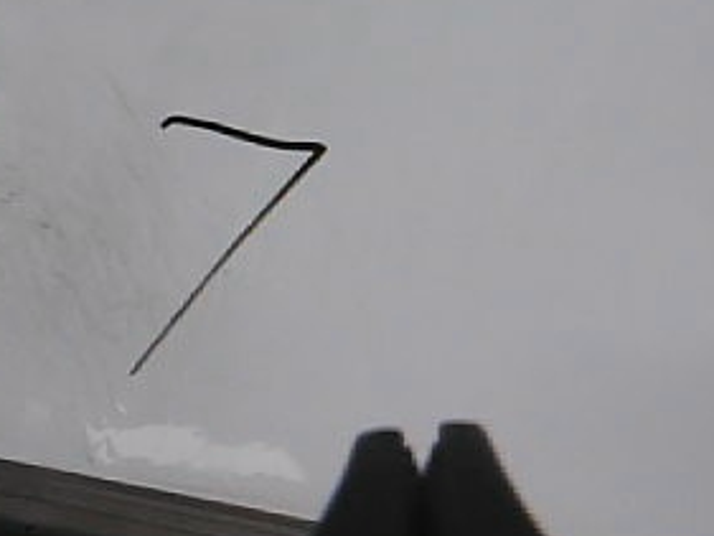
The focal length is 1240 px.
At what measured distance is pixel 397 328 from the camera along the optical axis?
0.365 metres

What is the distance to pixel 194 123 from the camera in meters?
0.412

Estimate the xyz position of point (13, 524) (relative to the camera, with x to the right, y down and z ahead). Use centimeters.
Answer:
(-10.9, 8.1, 41.1)

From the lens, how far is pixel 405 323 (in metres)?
0.364

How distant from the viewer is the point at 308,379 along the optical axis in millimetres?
376

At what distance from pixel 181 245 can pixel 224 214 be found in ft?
0.060

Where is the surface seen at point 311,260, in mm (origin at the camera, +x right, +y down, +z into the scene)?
(-14, -2, 382)

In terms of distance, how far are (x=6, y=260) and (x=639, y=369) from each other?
8.88 inches

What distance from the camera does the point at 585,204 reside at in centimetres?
34.4

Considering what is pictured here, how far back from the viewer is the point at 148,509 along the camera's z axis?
0.391m

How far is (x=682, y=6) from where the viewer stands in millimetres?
340

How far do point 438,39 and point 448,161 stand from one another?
1.54 inches

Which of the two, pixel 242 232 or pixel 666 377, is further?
pixel 242 232

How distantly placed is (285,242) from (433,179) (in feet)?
0.172

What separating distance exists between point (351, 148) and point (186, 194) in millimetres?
61

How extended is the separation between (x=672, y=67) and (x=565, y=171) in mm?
41

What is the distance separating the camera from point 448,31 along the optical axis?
1.224 feet

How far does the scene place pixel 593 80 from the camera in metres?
0.349

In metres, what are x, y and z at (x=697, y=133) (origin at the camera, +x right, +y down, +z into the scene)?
(0.093, -0.037, 0.332)

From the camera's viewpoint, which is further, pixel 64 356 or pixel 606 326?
pixel 64 356

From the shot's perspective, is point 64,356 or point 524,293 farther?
point 64,356

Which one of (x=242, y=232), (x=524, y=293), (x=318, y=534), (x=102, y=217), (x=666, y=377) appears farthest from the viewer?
(x=102, y=217)

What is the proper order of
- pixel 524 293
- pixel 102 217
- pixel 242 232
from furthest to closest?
1. pixel 102 217
2. pixel 242 232
3. pixel 524 293
